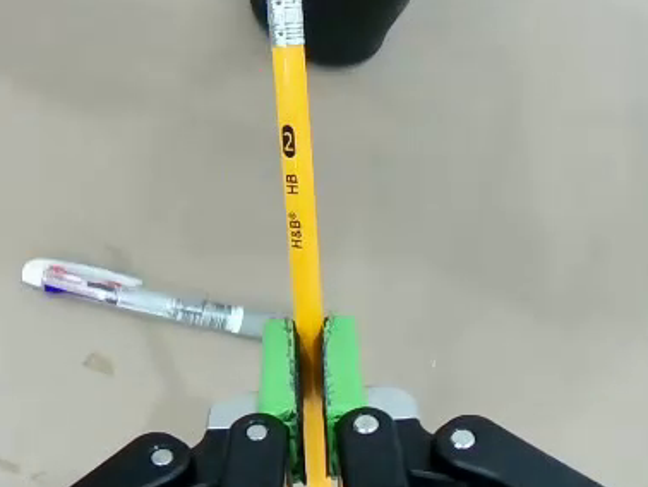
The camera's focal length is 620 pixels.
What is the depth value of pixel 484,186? 33.3 cm
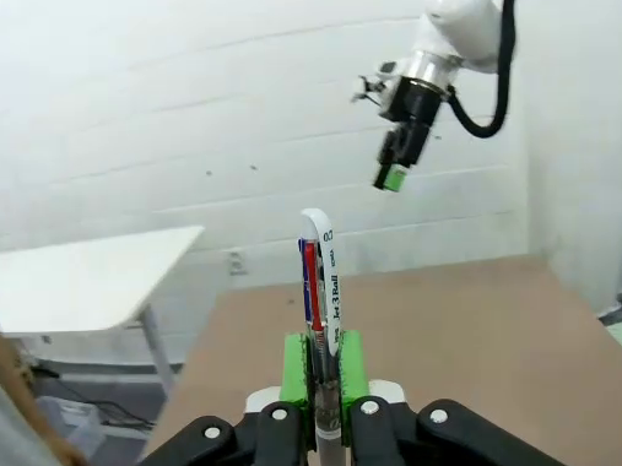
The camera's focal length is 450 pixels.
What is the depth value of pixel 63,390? 198.7 cm
